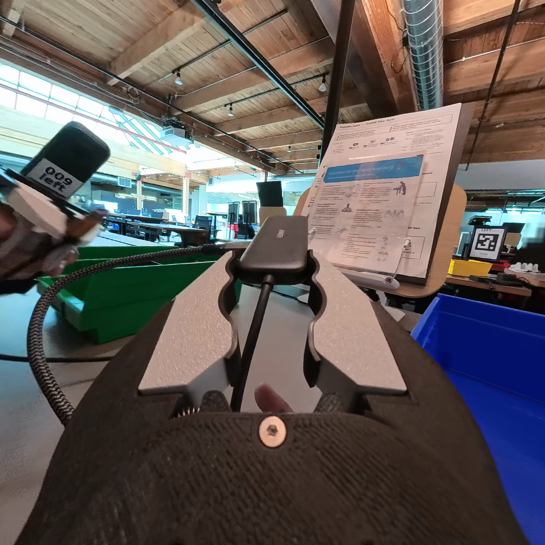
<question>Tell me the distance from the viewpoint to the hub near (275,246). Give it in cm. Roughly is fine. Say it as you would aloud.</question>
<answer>Fifteen centimetres</answer>
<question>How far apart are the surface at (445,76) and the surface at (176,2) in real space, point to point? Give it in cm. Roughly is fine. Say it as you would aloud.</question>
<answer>Three hundred seventy-three centimetres</answer>
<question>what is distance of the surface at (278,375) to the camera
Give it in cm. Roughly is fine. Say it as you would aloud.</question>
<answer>Twenty-seven centimetres</answer>
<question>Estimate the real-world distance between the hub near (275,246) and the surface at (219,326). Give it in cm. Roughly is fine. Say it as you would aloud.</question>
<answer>Eight centimetres</answer>
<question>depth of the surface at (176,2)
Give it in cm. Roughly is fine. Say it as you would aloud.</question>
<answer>Two hundred seventy-eight centimetres</answer>
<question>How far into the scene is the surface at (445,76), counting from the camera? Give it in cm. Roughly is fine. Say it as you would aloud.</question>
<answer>Three hundred thirty centimetres</answer>
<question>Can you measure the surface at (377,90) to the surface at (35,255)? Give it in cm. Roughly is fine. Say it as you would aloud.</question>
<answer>Three hundred ninety-nine centimetres</answer>
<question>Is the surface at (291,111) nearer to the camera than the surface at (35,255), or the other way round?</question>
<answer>The surface at (35,255)</answer>
